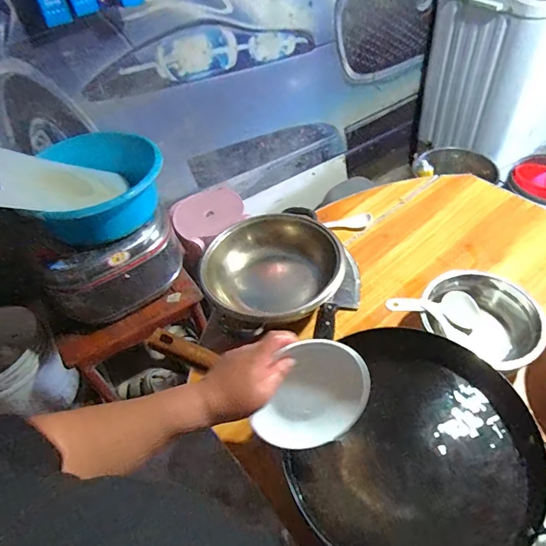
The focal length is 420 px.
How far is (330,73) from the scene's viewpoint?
1.589 m

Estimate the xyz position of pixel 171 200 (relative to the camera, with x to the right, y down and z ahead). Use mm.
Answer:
(-384, -276, 1602)

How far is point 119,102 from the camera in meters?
1.224

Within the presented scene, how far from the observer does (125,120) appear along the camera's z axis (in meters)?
1.282

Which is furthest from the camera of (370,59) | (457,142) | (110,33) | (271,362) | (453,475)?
(457,142)

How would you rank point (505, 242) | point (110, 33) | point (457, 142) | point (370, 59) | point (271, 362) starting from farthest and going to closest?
point (457, 142)
point (370, 59)
point (110, 33)
point (505, 242)
point (271, 362)

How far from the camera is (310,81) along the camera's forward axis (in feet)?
5.110

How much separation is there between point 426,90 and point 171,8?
119.5 centimetres

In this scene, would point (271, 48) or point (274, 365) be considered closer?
point (274, 365)

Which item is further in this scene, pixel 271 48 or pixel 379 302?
pixel 271 48

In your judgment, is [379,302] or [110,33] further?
[110,33]

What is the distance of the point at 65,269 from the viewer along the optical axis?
3.575 ft

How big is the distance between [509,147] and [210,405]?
6.056 ft

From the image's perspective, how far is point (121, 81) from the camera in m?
1.184

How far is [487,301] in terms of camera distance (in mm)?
720

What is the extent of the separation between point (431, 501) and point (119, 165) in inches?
42.13

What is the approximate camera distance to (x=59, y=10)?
38.72 inches

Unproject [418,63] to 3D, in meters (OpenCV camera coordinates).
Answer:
(0.613, -0.886, 1.784)

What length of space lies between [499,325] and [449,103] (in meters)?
1.385

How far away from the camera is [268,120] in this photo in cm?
155.6

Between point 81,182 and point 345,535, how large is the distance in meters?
0.981

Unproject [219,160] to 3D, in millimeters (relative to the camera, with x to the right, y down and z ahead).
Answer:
(-200, -420, 1575)

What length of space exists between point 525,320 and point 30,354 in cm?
127.3
